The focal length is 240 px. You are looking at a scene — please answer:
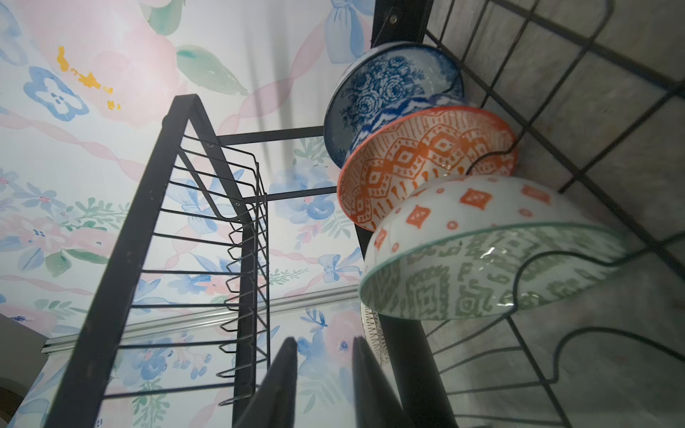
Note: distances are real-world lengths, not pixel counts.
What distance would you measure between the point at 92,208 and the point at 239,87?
1.189 ft

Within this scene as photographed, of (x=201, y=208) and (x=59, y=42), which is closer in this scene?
(x=59, y=42)

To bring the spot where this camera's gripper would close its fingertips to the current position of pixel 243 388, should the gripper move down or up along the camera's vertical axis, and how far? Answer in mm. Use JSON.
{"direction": "down", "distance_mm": 122}

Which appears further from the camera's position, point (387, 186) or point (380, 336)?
point (380, 336)

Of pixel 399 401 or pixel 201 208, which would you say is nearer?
pixel 399 401

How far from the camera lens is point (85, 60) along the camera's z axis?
293 millimetres

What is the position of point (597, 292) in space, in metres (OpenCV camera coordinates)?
(0.147, 0.039, 0.128)

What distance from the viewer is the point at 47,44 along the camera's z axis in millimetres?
278

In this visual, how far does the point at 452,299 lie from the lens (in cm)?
17.5

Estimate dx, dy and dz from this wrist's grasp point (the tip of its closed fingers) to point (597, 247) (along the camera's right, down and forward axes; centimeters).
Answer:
(12.1, -3.7, 1.0)

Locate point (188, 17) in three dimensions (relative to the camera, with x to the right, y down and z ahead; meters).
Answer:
(-0.157, -0.215, 0.278)

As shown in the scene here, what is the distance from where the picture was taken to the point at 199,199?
0.46 meters

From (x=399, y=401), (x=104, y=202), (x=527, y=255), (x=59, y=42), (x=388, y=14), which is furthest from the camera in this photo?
(x=104, y=202)

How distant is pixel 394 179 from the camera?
215 mm

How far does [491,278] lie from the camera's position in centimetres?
16.5

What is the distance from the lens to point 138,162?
1.289 feet

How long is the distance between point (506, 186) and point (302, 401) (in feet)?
2.30

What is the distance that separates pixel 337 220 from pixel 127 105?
40.4 cm

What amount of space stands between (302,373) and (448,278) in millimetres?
613

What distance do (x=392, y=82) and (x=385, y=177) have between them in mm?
75

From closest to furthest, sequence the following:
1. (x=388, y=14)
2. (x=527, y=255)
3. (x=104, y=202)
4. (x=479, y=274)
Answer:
(x=527, y=255) → (x=479, y=274) → (x=388, y=14) → (x=104, y=202)

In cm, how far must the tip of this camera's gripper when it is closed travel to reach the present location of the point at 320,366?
66.2

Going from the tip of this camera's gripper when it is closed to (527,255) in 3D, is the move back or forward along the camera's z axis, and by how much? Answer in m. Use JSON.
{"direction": "forward", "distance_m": 0.052}

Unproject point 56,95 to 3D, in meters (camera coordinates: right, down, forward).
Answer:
(-0.350, -0.148, 0.313)

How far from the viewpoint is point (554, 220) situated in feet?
0.27

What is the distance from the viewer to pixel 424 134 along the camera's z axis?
0.19 m

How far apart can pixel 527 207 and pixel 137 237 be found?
0.584ft
